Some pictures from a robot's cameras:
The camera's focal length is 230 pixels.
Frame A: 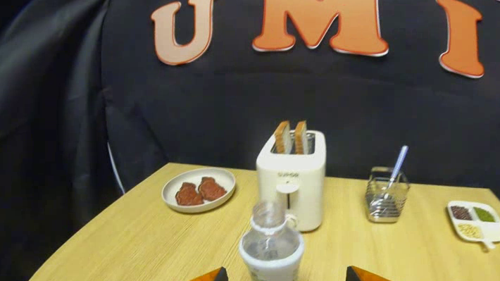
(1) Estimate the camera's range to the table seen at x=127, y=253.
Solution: Somewhere near 35.8 cm.
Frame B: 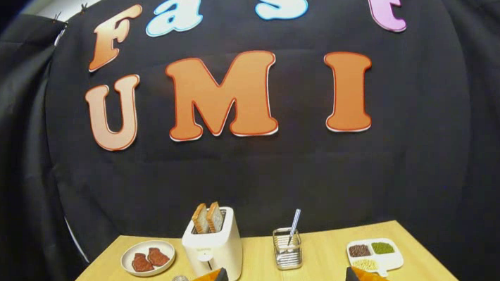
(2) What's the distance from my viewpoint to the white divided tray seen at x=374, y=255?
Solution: Depth: 48.6 cm.
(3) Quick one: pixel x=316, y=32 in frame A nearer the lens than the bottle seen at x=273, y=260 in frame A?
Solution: No
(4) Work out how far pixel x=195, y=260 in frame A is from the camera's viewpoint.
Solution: It's 34.0 cm away.
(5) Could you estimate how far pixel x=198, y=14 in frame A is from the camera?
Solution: The depth is 66.2 cm.
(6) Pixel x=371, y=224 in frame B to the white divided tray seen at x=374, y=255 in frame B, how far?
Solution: 24.2 cm
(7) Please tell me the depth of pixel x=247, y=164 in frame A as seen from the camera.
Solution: Roughly 75.3 cm from the viewpoint.
